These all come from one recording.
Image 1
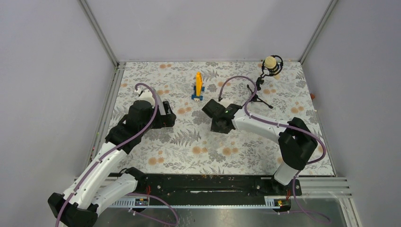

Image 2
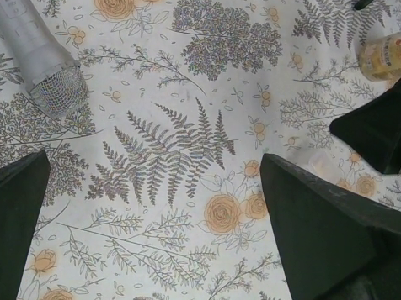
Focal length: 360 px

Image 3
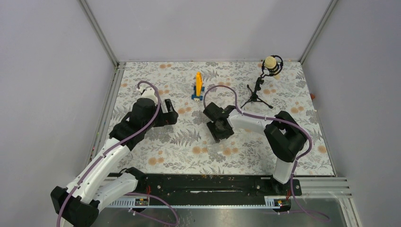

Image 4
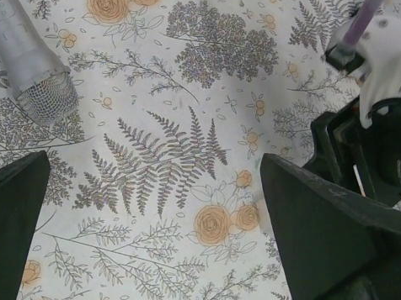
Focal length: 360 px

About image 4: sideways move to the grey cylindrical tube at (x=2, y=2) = Left 118 mm
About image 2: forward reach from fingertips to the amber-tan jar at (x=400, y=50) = 219 mm
